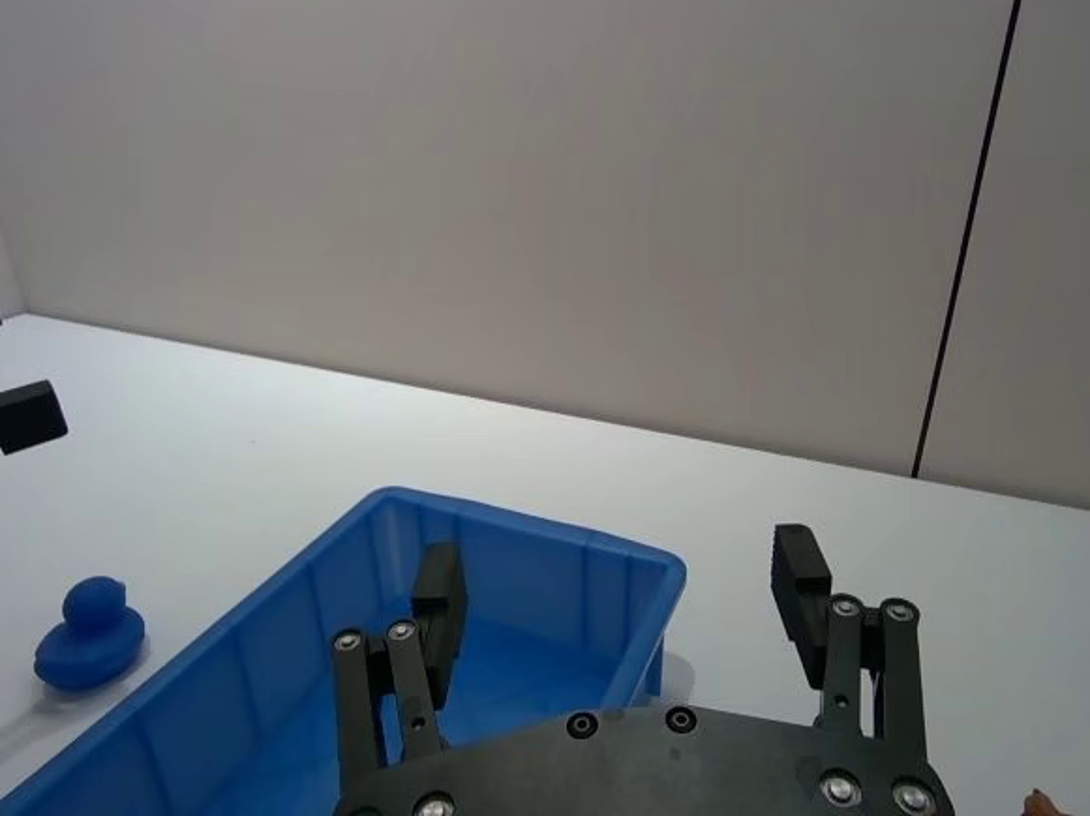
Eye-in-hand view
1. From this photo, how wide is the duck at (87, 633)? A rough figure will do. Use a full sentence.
The physical width of the duck at (87, 633) comes out to 4 centimetres.
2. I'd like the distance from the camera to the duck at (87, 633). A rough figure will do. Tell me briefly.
The duck at (87, 633) is at a depth of 37 centimetres.
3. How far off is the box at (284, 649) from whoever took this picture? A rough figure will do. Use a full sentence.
The box at (284, 649) lies at roughly 34 centimetres from the camera.
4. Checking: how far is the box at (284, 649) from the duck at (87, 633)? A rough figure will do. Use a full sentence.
The actual distance between the box at (284, 649) and the duck at (87, 633) is close to 11 centimetres.
